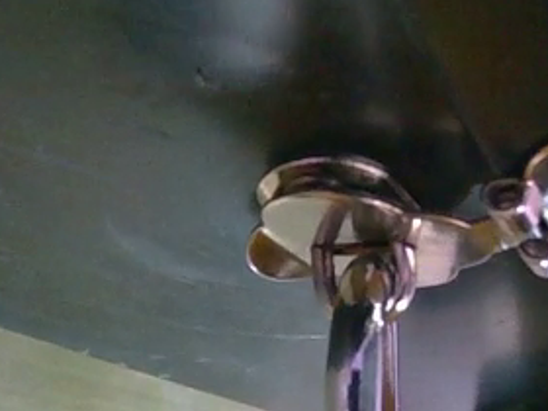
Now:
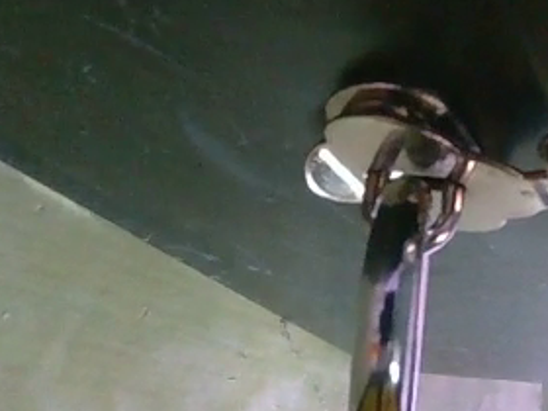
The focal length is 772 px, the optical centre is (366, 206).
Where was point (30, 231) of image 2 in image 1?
out of view
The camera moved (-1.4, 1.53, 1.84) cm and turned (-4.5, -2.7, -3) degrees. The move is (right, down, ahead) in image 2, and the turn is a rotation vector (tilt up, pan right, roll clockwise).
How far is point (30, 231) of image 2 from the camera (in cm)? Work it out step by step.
Match in image 1: out of view, so can't triangulate
Depth by eye ≈ 10.0 cm
